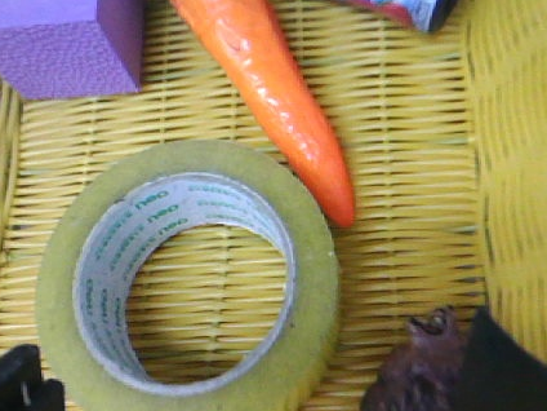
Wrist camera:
If a robot sorting these two by position mixed up its rule and ordered them left-to-right instead of right-to-left, which comes first, the roll or the purple block seen at 54,5?
the purple block
Suppose the image were accidentally flipped horizontally. Would the purple block seen at 54,5 then show up to the right or left of the roll?
right
If this photo were flipped top-to-bottom, on which side of centre would the yellow basket seen at 487,129 be: left or right?
right
Starting from the centre of the picture, which direction leads toward the yellow basket seen at 487,129, right or left?
right
